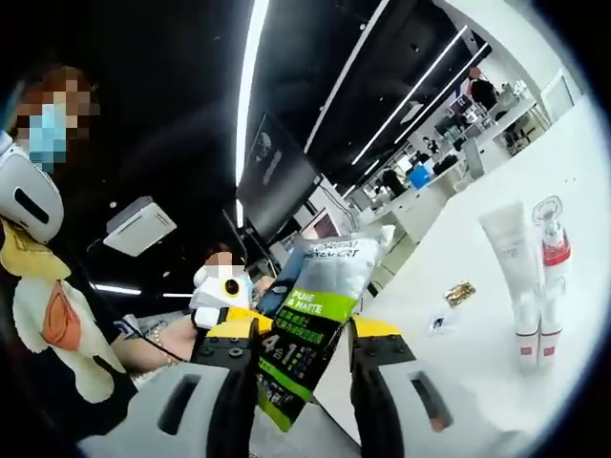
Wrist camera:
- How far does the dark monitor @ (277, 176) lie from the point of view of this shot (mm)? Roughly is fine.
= 791
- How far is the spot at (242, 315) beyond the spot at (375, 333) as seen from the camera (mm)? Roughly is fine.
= 82
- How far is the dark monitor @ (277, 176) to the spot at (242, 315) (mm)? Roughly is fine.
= 693
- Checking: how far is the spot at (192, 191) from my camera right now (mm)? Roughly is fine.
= 2812
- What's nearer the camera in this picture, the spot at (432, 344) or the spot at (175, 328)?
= spot at (175, 328)
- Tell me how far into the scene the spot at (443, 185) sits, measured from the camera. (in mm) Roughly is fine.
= 2256
